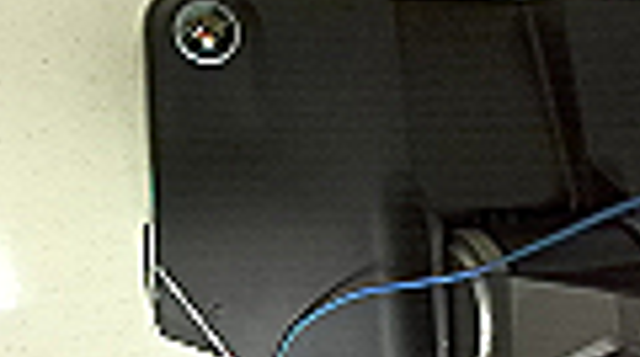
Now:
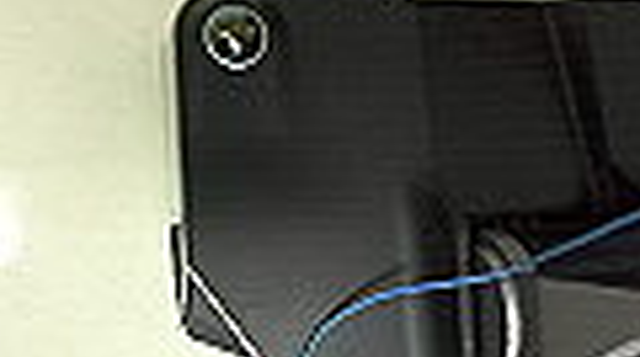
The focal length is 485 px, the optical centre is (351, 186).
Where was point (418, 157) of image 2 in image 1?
[394, 153]
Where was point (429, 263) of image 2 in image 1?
[403, 261]
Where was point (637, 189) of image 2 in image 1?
[613, 184]
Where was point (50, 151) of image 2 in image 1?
[26, 149]
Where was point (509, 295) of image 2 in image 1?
[482, 295]
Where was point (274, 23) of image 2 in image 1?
[247, 18]
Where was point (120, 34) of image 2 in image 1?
[96, 30]
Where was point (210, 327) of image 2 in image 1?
[183, 327]
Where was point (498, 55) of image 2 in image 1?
[476, 51]
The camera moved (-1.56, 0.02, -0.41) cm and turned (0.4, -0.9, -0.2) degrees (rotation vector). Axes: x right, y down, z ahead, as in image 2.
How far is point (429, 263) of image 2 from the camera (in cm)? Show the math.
In image 1: (403, 261)
Lens distortion: small
Without the rotation = (403, 261) rotated by (-0.4, 0.9, 0.2) degrees = (411, 265)
Parallax in x = 411 − 429 = -18 px
Pixels from centre = 411 − 351 = 60 px
Depth = (focal length × move right − pixels from centre × move ahead) / parallax = (485 × (-1.56) − 60 × (-0.41)) / (-18) = (-756.6 − (-24.6)) / (-18) = -732 / (-18) = 40.7 cm
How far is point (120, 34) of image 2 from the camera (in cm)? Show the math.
In image 1: (96, 30)
Lens distortion: small
Without the rotation = (96, 30) rotated by (-0.4, 0.9, 0.2) degrees = (107, 34)
Parallax in x = 107 − 120 = -13 px
Pixels from centre = 107 − 351 = -244 px
Depth = (focal length × move right − pixels from centre × move ahead) / parallax = (485 × (-1.56) − (-244) × (-0.41)) / (-13) = (-756.6 − 100.04) / (-13) = -856.64 / (-13) = 65.9 cm
